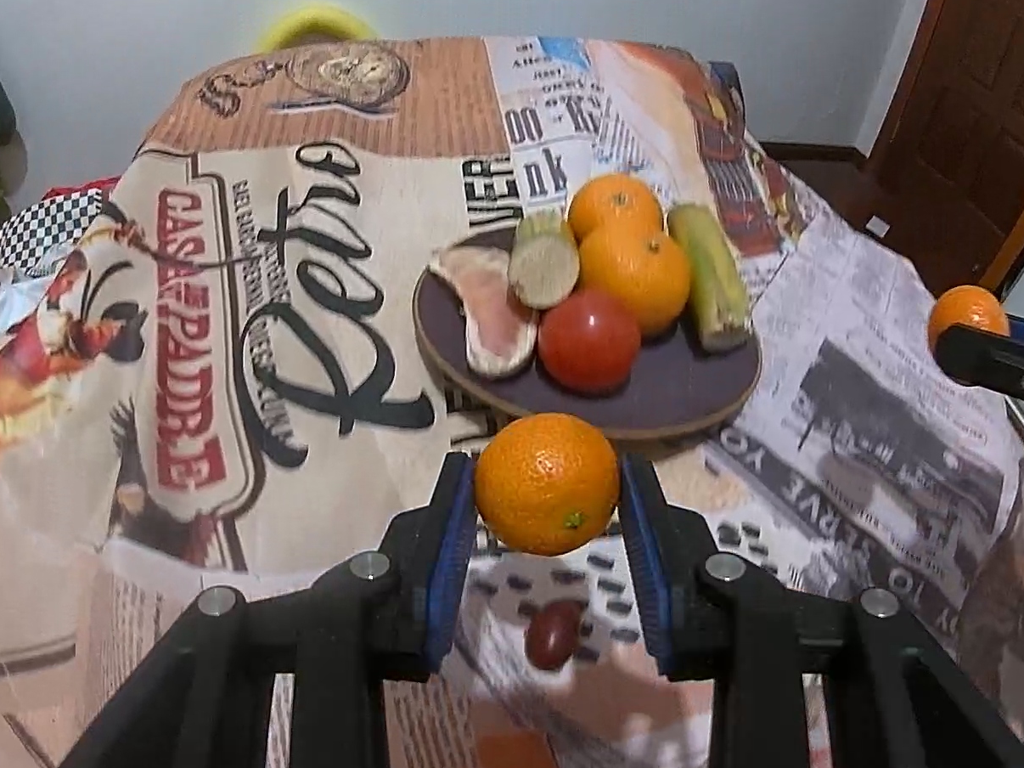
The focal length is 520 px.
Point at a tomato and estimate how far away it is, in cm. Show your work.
Position in the image: (589, 336)
Edges: (567, 388), (607, 293)
Size in the image = sqrt((607 - 567)^2 + (388 - 293)^2) = 103 px
Physical size ≈ 4.7 cm
Depth = focal length * physical size / size in the image = 520 * 4.7 / 103 = 23.7 cm
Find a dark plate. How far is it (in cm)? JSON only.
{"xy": [678, 390], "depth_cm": 25.9}
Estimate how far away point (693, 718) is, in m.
0.151
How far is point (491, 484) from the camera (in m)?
0.107
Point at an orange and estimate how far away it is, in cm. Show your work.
Position in the image: (547, 478)
Edges: (475, 484), (618, 484)
Size in the image = 618 - 475 = 143 px
Physical size ≈ 3.1 cm
Depth = focal length * physical size / size in the image = 520 * 3.1 / 143 = 11.3 cm
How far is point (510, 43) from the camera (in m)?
0.539
